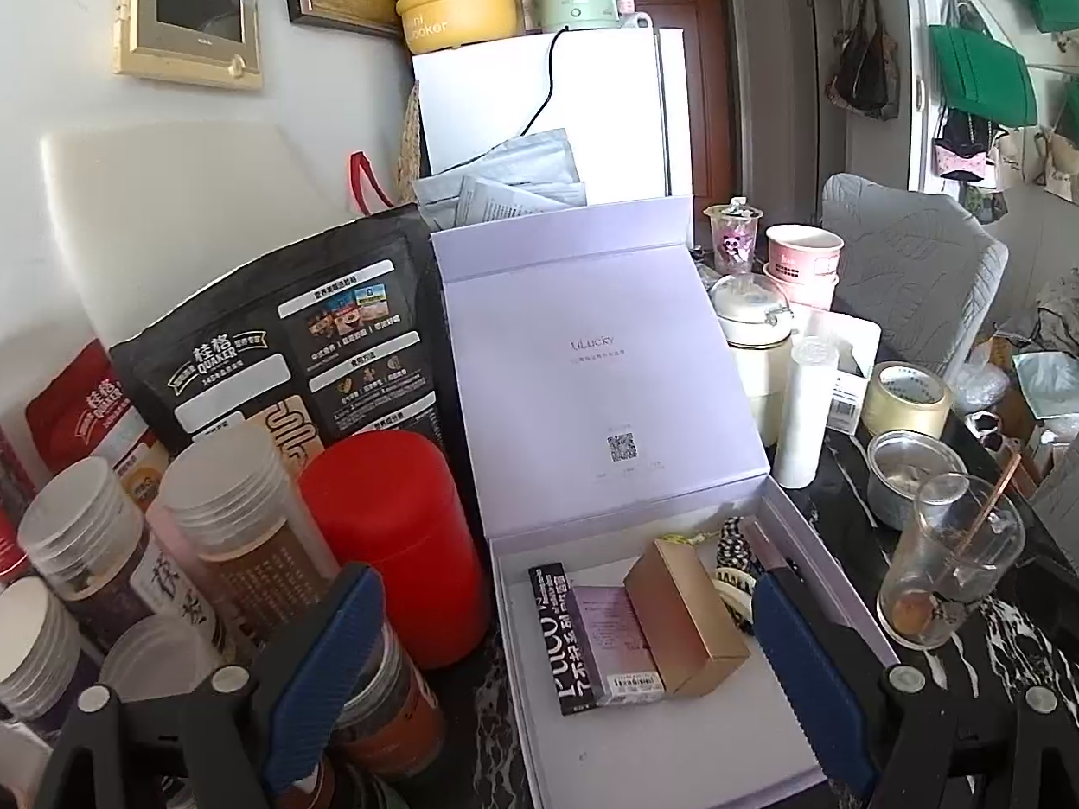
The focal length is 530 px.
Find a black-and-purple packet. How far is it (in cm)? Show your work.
Pixel: (566, 639)
Edge pixels: (545, 645), (638, 623)
Apparent span = √((638 − 545)² + (645 − 623)²) = 96 px
Physical span ≈ 6.2 cm
Distance from the camera = focal length × physical span / apparent span = 530 × 6.2 / 96 = 34.2 cm
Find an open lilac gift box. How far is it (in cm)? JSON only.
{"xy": [679, 773], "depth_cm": 26.1}
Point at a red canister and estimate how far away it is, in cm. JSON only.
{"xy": [393, 539], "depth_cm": 26.8}
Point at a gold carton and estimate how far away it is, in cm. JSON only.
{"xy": [683, 626], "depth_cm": 29.6}
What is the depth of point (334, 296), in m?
0.324
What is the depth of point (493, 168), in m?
0.536
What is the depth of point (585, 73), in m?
0.802
